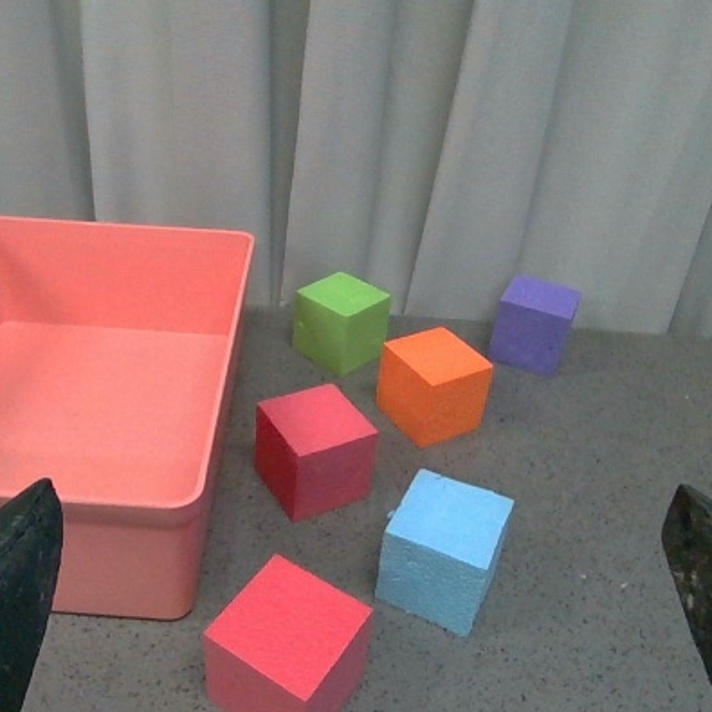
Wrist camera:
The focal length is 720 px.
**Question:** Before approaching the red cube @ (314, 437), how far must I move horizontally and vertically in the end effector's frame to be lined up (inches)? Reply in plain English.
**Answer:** To line the gripper up with the red cube @ (314, 437) in its own frame, it should move 0.2 inches right and 7.7 inches down.

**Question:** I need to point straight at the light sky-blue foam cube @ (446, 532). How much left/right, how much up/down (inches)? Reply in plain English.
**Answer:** In the plane perpendicular to the gripper's axis, the tool must move to align with the light sky-blue foam cube @ (446, 532) by 3.0 inches right and 8.1 inches down.

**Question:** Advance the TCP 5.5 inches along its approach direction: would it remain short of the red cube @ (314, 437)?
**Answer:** Yes

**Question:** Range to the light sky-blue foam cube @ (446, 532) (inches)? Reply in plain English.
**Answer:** In this image, the depth of the light sky-blue foam cube @ (446, 532) is roughly 15.6 inches.

